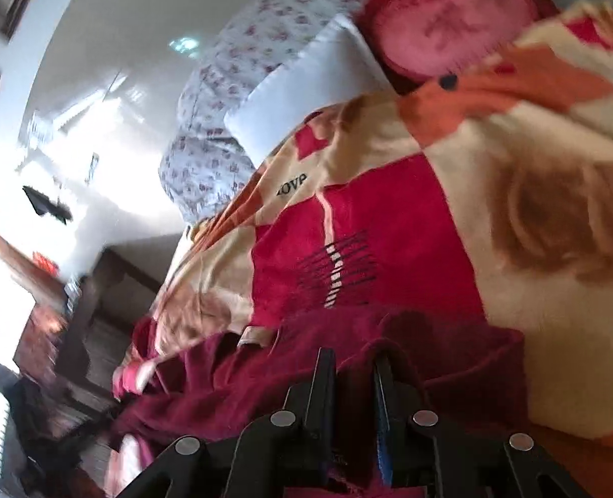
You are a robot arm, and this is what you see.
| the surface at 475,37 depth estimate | 40 cm |
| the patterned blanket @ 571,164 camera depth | 18 cm |
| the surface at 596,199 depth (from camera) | 15 cm |
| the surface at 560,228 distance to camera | 16 cm |
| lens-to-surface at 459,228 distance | 22 cm |
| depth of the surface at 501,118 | 24 cm |
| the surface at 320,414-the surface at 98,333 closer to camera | the surface at 320,414 |
